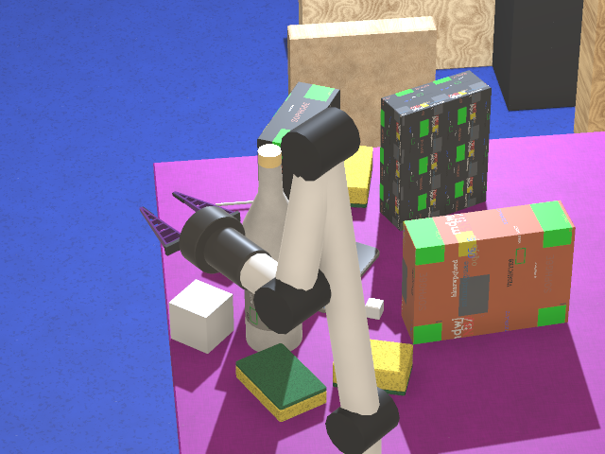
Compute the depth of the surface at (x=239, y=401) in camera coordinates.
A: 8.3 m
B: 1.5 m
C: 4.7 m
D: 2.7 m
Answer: D
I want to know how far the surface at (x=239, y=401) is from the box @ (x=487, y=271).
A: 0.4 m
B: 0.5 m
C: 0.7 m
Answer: A
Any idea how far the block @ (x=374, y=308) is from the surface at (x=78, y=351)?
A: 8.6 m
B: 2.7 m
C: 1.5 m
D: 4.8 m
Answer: C
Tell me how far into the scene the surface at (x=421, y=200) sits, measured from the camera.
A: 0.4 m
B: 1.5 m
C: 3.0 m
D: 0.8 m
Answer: C
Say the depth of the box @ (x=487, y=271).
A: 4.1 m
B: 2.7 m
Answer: B
